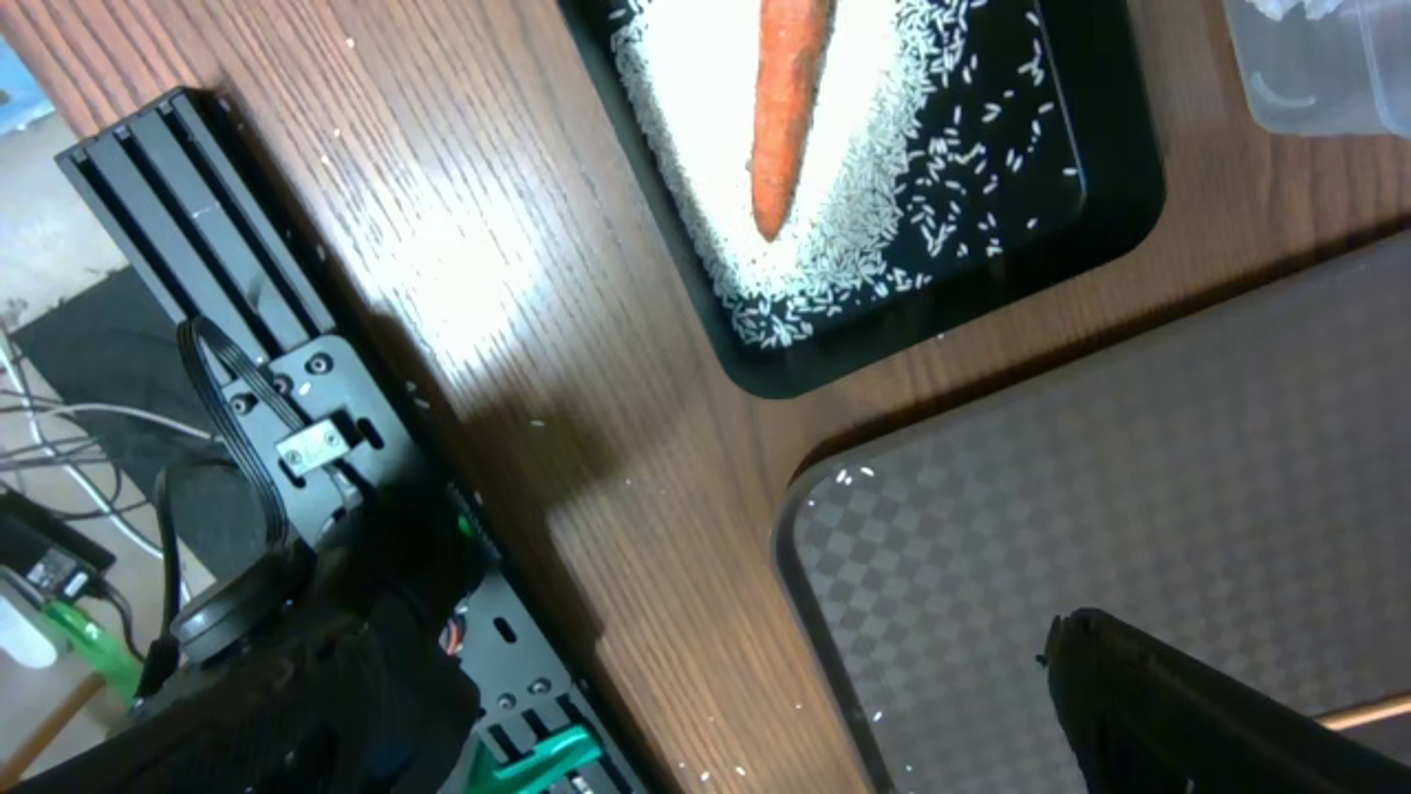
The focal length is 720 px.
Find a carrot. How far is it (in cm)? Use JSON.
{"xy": [790, 76], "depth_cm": 27.1}
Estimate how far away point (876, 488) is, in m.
0.352
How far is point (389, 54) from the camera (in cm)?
28.5
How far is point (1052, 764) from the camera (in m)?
0.410
